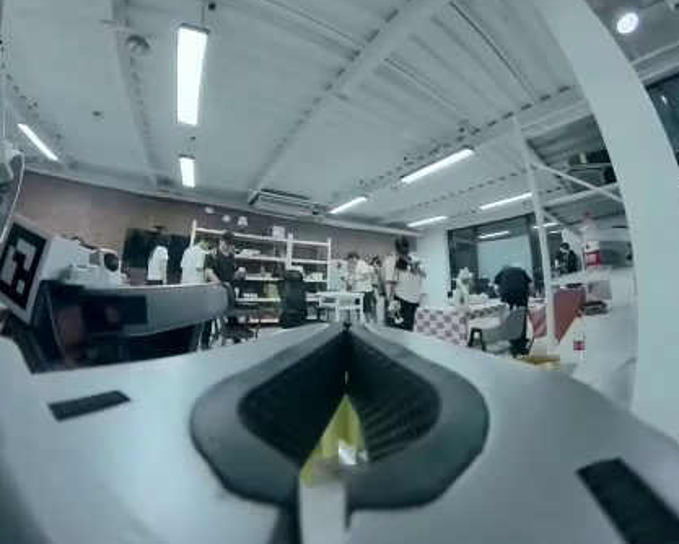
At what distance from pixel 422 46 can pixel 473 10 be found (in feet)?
1.655

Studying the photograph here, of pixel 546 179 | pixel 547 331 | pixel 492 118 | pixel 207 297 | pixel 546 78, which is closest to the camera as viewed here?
pixel 207 297

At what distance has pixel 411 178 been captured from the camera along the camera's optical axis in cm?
324.7

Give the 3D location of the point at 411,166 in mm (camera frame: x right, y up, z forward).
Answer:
(1152, 1638, 3553)

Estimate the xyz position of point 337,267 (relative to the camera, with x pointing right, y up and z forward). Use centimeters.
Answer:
(-3.7, 8.2, 534.9)

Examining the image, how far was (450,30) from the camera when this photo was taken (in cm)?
117.8

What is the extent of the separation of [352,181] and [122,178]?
4.656 m

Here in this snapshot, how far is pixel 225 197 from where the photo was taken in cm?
469.7

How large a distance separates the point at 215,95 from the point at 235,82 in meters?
0.337

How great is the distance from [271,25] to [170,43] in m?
0.947

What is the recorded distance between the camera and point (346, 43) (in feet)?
4.610

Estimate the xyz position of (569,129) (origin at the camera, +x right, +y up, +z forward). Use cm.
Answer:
(134.6, 73.4, 92.5)

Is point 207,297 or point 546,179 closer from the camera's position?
point 207,297

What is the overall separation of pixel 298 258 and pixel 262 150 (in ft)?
8.147

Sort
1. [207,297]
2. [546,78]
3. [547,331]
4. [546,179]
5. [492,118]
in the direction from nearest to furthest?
1. [207,297]
2. [547,331]
3. [546,78]
4. [492,118]
5. [546,179]

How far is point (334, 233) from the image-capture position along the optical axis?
17.881 feet

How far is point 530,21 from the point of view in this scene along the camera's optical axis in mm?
927

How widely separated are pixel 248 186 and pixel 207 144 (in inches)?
60.56

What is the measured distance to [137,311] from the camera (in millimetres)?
146

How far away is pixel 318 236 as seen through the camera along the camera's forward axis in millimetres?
5432

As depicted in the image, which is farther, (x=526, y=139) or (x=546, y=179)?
(x=546, y=179)

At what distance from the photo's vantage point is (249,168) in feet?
12.494

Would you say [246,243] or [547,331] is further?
[246,243]
